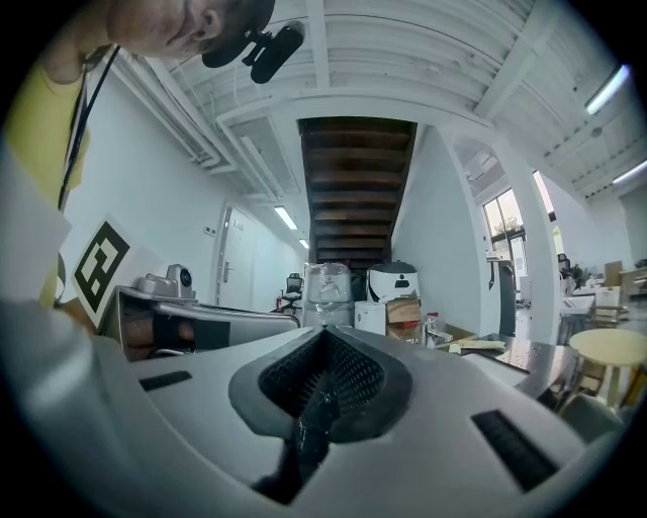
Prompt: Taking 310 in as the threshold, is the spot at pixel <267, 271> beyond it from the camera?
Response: no

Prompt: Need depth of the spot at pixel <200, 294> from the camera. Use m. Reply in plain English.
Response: Seen from the camera, the spot at pixel <200, 294> lies at a depth of 1.663 m.

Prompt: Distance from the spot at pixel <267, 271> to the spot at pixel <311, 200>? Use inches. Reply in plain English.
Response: Taking depth into account, the spot at pixel <311, 200> and the spot at pixel <267, 271> are 87.3 in apart.

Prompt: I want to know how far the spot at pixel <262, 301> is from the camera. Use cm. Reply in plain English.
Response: From the viewpoint of this photo, the spot at pixel <262, 301> is 321.9 cm away.

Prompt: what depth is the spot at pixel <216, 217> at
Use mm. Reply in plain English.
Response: The depth of the spot at pixel <216, 217> is 1951 mm.

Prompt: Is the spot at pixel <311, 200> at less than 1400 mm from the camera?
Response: no

